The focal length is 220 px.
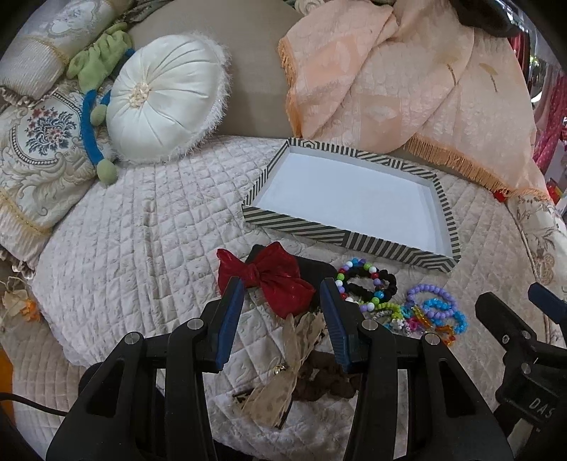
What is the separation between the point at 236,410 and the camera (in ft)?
0.53

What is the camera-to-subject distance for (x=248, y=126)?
55.8cm

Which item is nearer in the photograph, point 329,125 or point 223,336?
point 223,336

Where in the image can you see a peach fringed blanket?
(407, 89)

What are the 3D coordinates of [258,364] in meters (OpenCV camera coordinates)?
(-0.023, 0.134, 0.193)

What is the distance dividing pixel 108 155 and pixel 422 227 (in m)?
0.78

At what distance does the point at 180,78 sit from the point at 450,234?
0.61m

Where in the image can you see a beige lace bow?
[287, 369]

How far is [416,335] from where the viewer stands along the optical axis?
0.20 meters

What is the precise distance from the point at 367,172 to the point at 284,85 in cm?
29.5

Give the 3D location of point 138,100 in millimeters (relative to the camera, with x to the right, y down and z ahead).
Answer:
(-352, -325, 382)

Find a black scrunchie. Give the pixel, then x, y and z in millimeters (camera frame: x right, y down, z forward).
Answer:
(385, 276), at (133, 56, 250)

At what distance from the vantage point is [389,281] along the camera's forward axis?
0.805 ft

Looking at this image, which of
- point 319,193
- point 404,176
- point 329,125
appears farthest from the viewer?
point 329,125

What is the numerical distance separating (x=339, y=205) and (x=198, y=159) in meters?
0.33

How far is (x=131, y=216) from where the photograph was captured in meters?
0.34

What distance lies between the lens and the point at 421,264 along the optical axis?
0.26 meters

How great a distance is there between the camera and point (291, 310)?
0.672 ft

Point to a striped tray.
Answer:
[294, 225]

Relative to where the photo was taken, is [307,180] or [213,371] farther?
[307,180]

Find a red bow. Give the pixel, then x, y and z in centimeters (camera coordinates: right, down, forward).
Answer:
[273,279], at (-0.7, 4.6, 21.1)

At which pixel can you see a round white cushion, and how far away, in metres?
(163, 102), 0.380 metres

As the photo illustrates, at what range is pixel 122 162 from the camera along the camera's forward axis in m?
0.47
